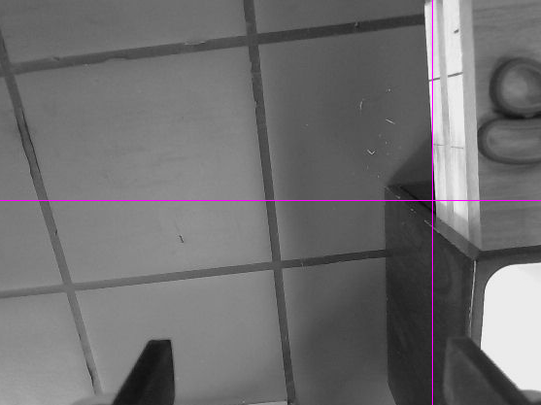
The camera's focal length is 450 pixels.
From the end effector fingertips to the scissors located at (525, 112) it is 27.5 cm.
